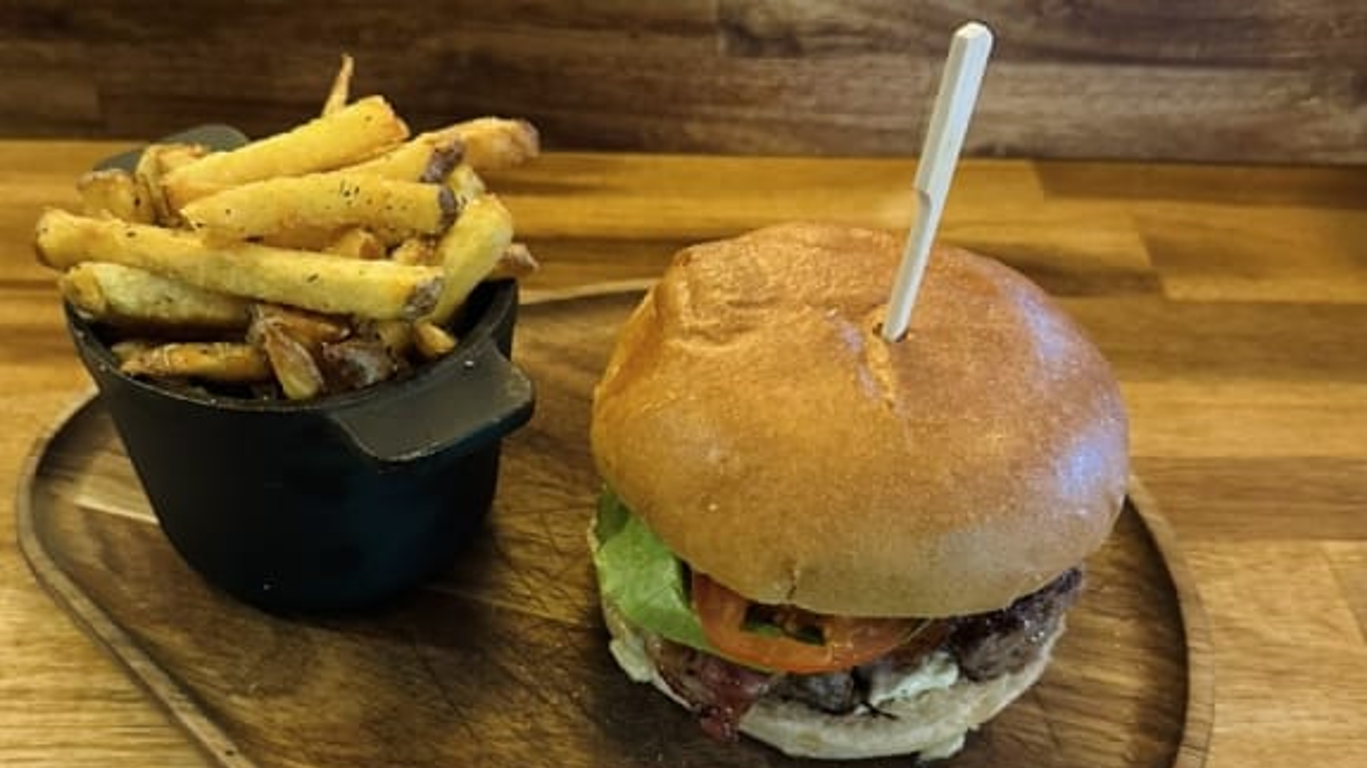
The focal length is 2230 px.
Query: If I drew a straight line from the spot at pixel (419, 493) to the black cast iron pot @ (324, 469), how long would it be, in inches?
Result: 1.2 inches
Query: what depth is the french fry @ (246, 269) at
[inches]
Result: 18.5 inches
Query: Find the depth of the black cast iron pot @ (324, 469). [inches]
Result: 19.4 inches
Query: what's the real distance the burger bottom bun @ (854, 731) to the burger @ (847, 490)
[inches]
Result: 2.4 inches
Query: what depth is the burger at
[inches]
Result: 18.5 inches
